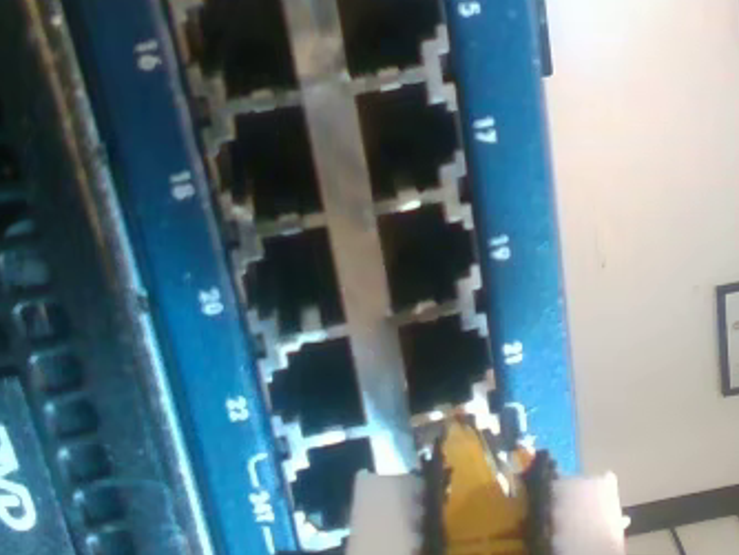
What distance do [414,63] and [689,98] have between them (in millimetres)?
3837

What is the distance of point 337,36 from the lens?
0.428 ft

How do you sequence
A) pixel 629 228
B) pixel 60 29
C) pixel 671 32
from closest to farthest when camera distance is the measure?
1. pixel 60 29
2. pixel 671 32
3. pixel 629 228

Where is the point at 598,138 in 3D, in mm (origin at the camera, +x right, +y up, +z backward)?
(664, 405, -3866)

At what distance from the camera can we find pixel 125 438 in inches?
5.48

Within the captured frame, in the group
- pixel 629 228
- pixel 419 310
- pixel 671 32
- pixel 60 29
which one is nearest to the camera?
pixel 60 29

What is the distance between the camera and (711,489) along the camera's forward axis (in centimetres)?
455.9

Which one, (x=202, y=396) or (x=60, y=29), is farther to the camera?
(x=202, y=396)

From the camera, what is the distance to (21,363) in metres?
0.133

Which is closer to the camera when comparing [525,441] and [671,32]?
[525,441]

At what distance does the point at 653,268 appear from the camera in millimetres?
4159

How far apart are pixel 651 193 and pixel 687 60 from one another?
434mm

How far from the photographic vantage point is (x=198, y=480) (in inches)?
6.12

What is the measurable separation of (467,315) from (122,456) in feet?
0.129

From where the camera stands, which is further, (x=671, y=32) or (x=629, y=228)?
(x=629, y=228)

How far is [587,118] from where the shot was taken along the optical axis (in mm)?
3823

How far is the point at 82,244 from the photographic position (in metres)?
0.129

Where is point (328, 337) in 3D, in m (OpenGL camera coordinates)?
(-0.004, -0.006, -0.149)

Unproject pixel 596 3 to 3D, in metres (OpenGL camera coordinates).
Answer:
(0.610, 0.742, -3.579)

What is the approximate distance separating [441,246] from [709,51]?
3.795 m

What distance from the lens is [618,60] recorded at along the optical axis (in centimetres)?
374.7

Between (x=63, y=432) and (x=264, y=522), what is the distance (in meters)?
0.031

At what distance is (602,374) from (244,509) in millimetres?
4294
